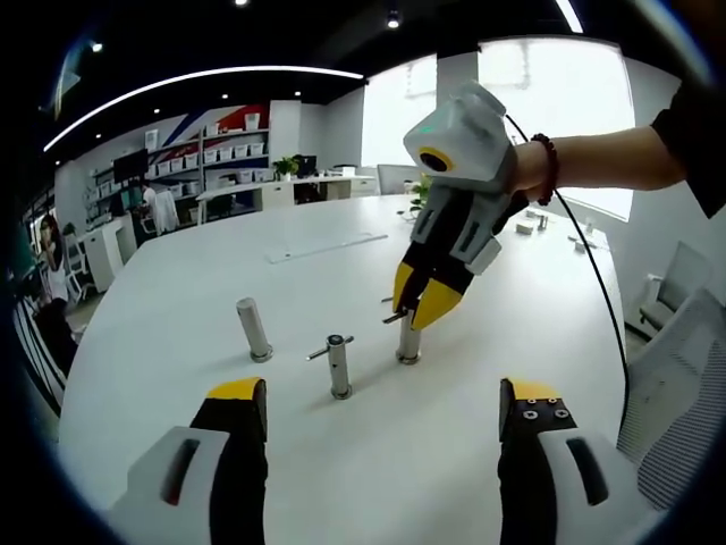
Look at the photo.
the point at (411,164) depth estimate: 129.4 inches
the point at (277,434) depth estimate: 5.7 inches
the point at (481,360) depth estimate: 8.9 inches
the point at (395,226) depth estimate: 27.4 inches
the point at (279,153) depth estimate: 177.9 inches
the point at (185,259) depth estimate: 17.7 inches
